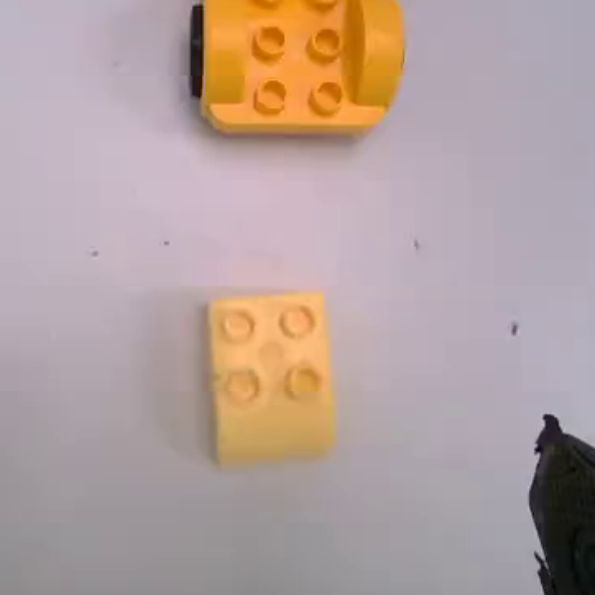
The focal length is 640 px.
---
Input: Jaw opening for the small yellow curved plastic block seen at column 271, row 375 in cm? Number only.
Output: 3.2
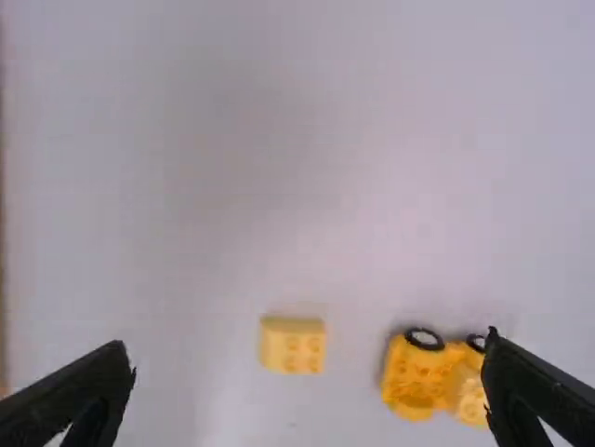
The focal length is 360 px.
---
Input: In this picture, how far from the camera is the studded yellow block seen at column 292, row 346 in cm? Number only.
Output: 25.4
